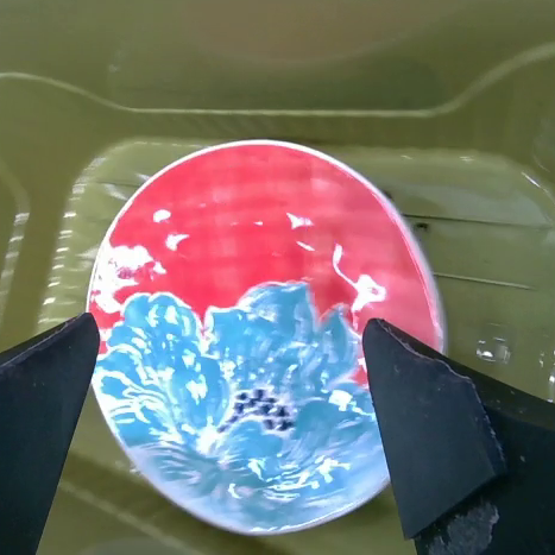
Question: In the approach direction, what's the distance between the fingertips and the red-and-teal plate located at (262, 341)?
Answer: 3.1 centimetres.

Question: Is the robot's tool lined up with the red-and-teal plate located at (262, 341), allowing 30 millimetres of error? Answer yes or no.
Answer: No.

